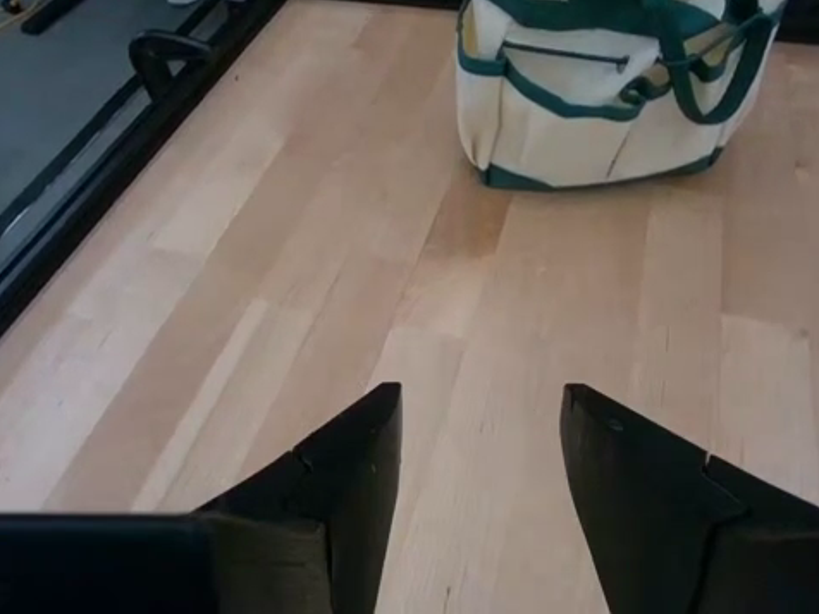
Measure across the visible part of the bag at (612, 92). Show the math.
Physical span ~ 17.8 cm
Opposite edges: (458, 92), (756, 92)
Apparent span = 756 - 458 = 298 px
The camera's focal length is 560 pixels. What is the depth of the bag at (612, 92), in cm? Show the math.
Depth = focal length * physical span / apparent span = 560 * 17.8 / 298 = 33.4 cm
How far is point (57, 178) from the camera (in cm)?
177.9
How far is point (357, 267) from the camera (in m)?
0.367
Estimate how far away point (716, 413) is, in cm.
29.4
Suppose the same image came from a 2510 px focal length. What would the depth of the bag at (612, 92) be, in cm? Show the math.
Depth = focal length * physical span / apparent span = 2510 * 17.8 / 298 = 149.9 cm
